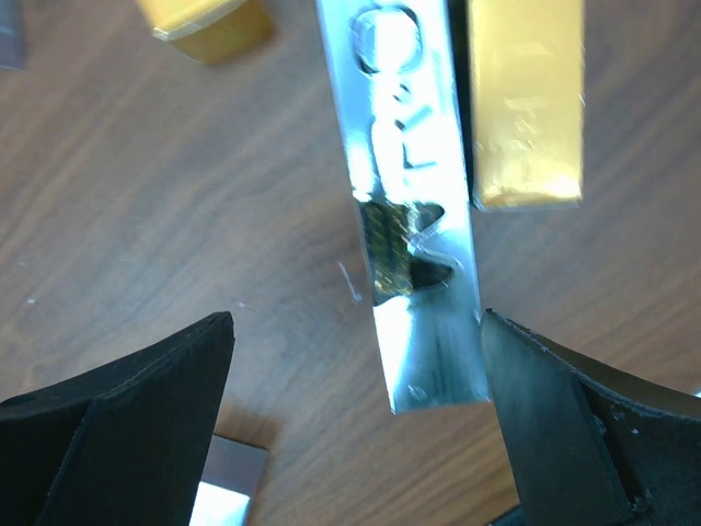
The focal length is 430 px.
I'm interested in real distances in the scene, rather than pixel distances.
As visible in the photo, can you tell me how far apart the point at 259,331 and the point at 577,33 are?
0.198m

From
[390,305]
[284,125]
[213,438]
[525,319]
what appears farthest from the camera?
[213,438]

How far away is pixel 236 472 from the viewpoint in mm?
234

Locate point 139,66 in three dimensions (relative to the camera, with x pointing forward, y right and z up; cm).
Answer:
(20.5, -10.6, 9.8)

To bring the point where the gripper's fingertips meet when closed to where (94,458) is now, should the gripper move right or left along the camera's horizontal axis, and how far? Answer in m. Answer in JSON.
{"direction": "left", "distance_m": 0.044}

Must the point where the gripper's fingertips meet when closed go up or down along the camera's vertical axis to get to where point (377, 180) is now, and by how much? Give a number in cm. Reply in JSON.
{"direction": "up", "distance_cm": 5.4}

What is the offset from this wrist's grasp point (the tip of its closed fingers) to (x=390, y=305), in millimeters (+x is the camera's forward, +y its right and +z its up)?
(39, 15, 2)

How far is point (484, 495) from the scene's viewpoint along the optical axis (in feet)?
0.857

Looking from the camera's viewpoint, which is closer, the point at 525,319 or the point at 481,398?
the point at 481,398

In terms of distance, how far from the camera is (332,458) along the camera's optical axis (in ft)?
0.847

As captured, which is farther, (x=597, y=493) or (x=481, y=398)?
(x=481, y=398)

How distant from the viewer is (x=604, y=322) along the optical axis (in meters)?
0.230

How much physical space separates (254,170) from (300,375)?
115 mm

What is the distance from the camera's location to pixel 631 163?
0.208 meters

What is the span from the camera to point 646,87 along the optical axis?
0.653 ft

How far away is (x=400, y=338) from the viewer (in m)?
0.192

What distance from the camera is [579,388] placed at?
8.3cm

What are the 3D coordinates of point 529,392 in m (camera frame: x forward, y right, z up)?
(0.108, 0.043, -0.031)

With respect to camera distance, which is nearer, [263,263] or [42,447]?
[42,447]

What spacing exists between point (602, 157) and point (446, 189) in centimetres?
9.4

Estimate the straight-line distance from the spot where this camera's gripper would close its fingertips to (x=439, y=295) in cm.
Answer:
5.1

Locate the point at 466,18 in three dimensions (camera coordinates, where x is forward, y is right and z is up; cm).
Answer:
(15.8, 4.0, 9.3)

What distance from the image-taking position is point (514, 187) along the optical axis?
0.168m

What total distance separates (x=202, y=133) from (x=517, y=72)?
14.7cm

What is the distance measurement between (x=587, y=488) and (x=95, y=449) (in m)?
0.089

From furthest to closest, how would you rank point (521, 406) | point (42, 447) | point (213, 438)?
point (213, 438) > point (521, 406) > point (42, 447)

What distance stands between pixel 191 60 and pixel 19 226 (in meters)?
0.130
